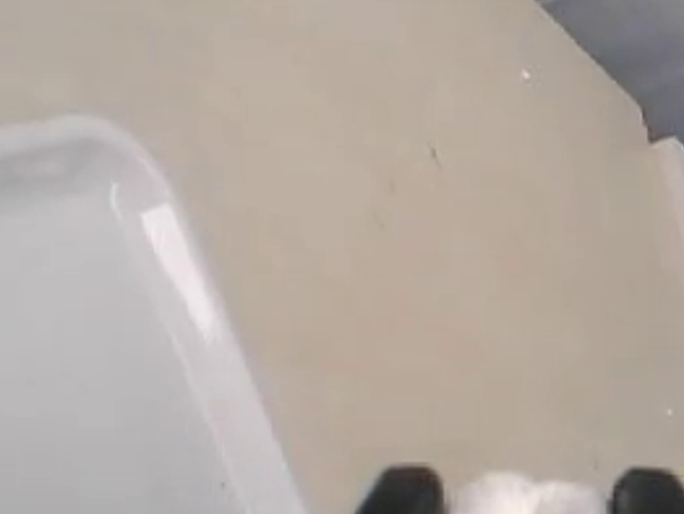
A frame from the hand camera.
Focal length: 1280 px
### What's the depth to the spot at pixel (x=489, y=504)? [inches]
Around 4.3 inches.

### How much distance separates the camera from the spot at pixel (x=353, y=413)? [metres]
Its depth is about 0.436 metres.

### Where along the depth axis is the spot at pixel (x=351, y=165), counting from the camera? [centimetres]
About 49.7 centimetres.

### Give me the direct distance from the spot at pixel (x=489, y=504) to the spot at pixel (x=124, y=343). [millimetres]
Straight line: 239 millimetres.

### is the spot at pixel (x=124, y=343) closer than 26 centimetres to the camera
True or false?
False

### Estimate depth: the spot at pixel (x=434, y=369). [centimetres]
I'd estimate 50.3 centimetres.

